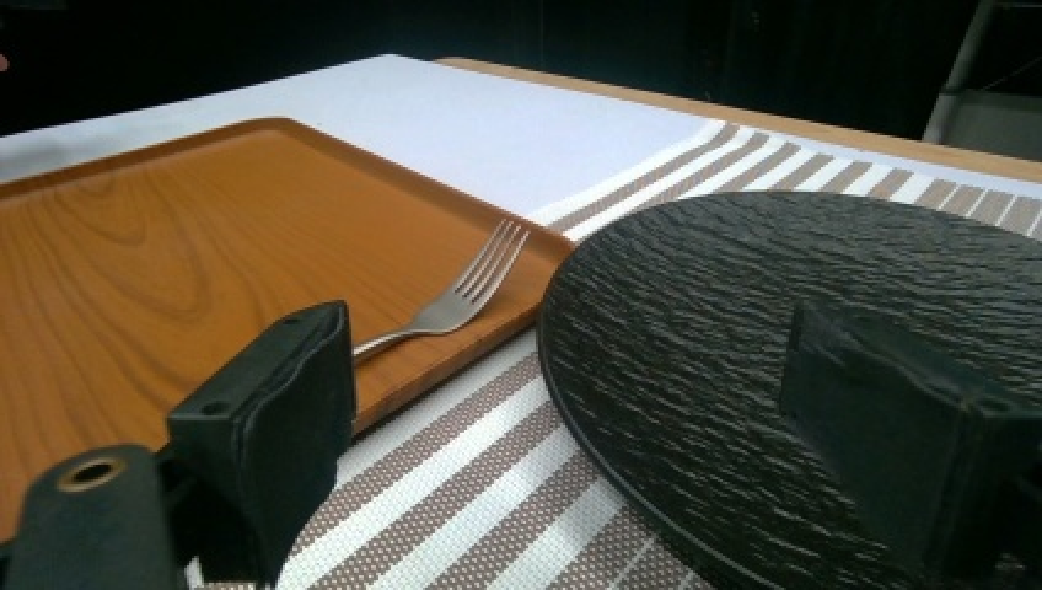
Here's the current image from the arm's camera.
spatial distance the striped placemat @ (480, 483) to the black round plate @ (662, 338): 0.083 m
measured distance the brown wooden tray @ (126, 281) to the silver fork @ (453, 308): 0.181 m
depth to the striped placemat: 0.166 m
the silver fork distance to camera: 0.232 m
